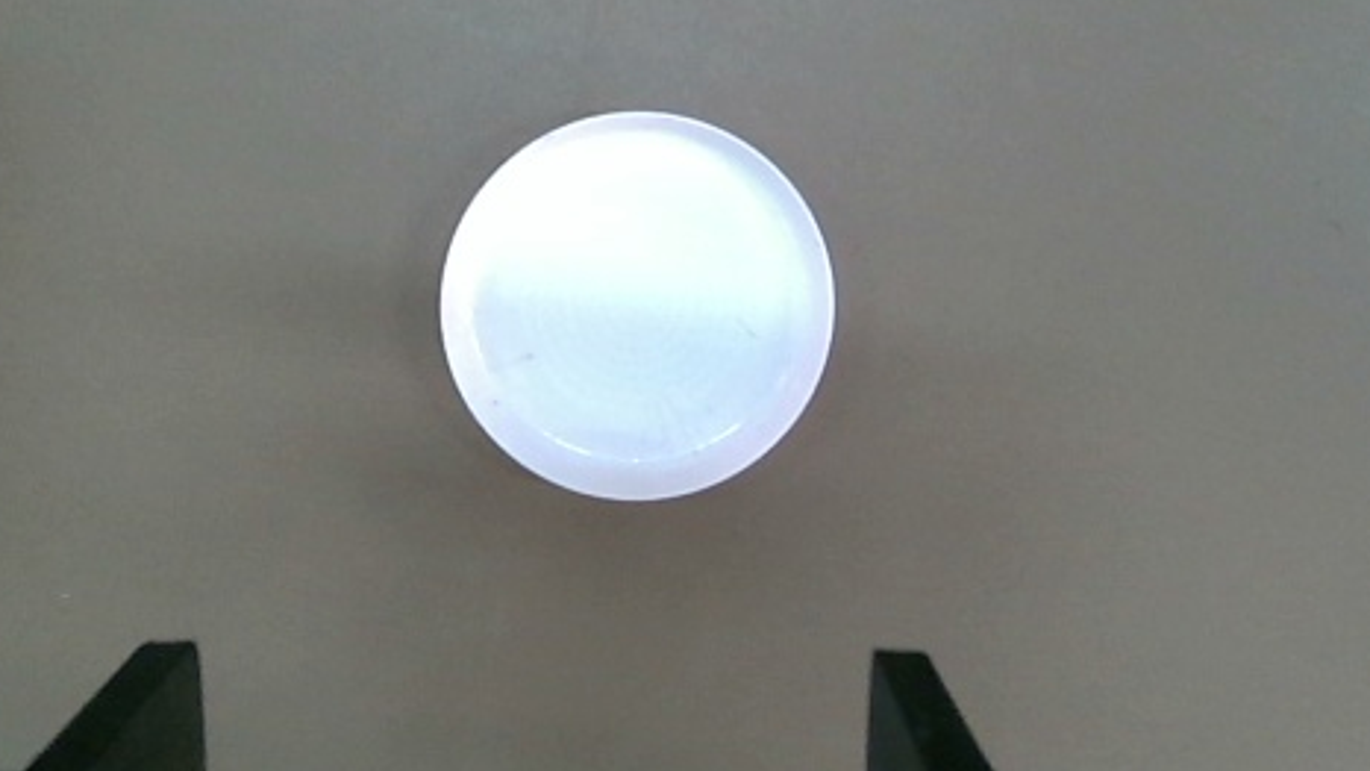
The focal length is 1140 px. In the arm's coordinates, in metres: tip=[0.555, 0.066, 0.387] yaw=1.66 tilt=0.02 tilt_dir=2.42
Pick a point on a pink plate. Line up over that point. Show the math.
Pink plate: at (639, 301)
Going straight down, the gripper lands at: (582, 304)
Offset right in the picture ≈ 0.027 m
Offset up in the picture ≈ 0.001 m
Picture right, in the arm's axes = (cos(yaw), sin(yaw)) = (cos(1.66), sin(1.66)) = (-0.089, 0.996)
Picture up, in the arm's axes = (-sin(yaw), cos(yaw)) = (-0.996, -0.089)
Move = offset right × picture right + offset up × picture up = 0.027 × (-0.089, 0.996) + 0.001 × (-0.996, -0.089) = (-0.003, 0.027) m
Goal = tip + move = (0.555, 0.066) + (-0.003, 0.027) = (0.552, 0.093) m
Distance to move = √((-0.003)² + 0.027²) = 0.027 m
Lined up already (within 0.02 m)? 0.027 ≥ 0.02, so no
